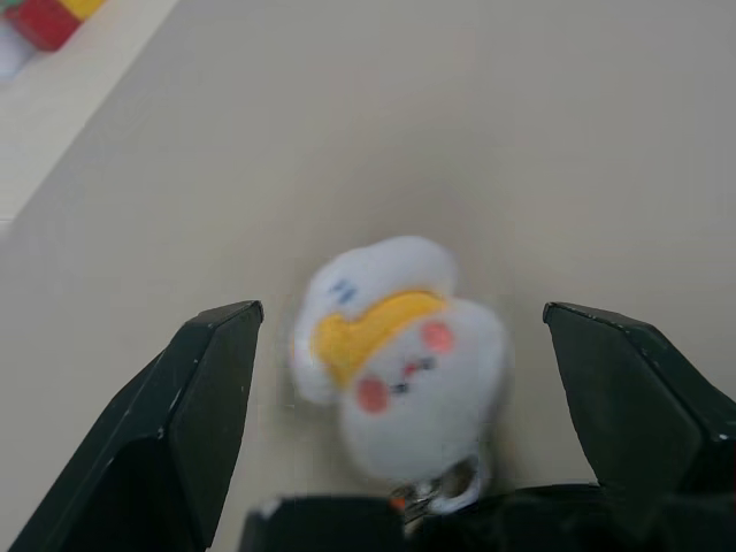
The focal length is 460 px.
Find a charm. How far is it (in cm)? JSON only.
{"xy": [397, 362], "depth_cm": 10.8}
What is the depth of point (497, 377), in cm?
11.2
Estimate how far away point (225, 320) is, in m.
0.081
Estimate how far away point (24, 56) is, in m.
0.499
